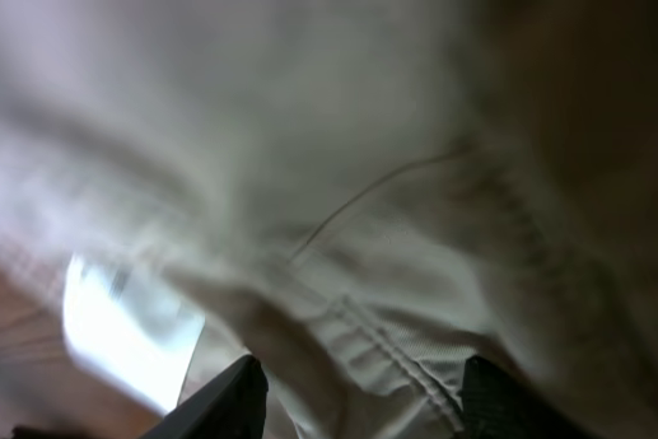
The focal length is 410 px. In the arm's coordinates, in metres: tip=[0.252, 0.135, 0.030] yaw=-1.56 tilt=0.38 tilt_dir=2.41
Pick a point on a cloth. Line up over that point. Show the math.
Cloth: pixel (432, 182)
Spot straight below the gripper: (392, 281)
Error right in the picture ~ 0.007 m
Error up in the picture ~ 0.032 m
Picture right, in the arm's axes = (cos(yaw), sin(yaw)) = (cos(-1.56), sin(-1.56)) = (0.011, -1.000)
Picture up, in the arm's axes = (-sin(yaw), cos(yaw)) = (1.000, 0.011)
Move = error right * picture right + error up * picture up = 0.007 * (0.011, -1.000) + 0.032 * (1.000, 0.011) = (0.032, -0.007) m
New position = tip + move = (0.252, 0.135) + (0.032, -0.007) = (0.284, 0.128) m
Length of the move = sqrt(0.032**2 + (-0.007)**2) = 0.033 m
Lined up already (within 0.02 m)? 0.033 >= 0.02, so no
